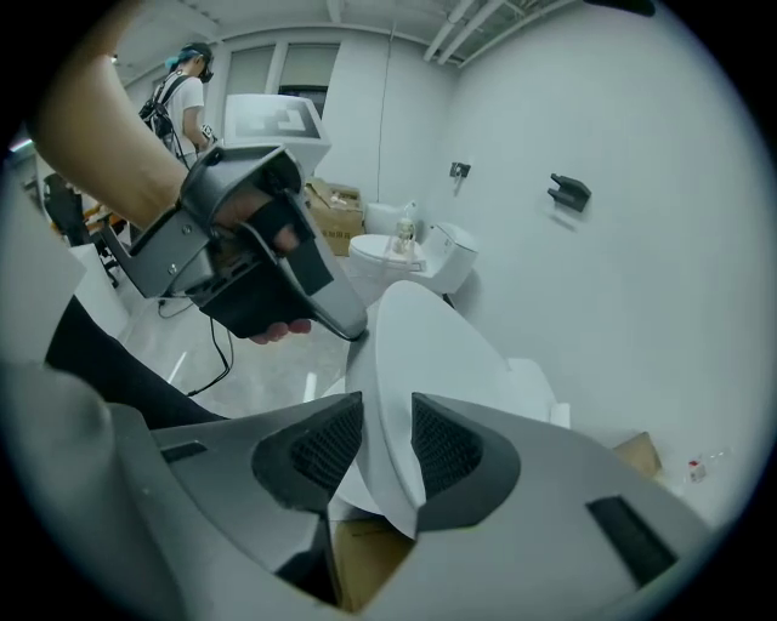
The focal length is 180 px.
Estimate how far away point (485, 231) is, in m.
1.10
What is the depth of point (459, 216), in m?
1.42
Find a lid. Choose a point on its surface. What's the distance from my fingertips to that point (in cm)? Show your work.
Where the fingertips would meet: at (377, 392), depth ≈ 10.7 cm
Lid: at (376, 246), depth ≈ 101.1 cm
Ahead = object depth − fingertip depth = 101.1 − 10.7 = 90.4 cm
Right of the fingertips ≈ -6.0 cm
Down from the fingertips ≈ -39.2 cm
Distance = √(ahead² + right² + down²) = √(90.4² + (-6.0)² + (-39.2)²) = 98.7 cm
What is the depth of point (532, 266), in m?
0.74
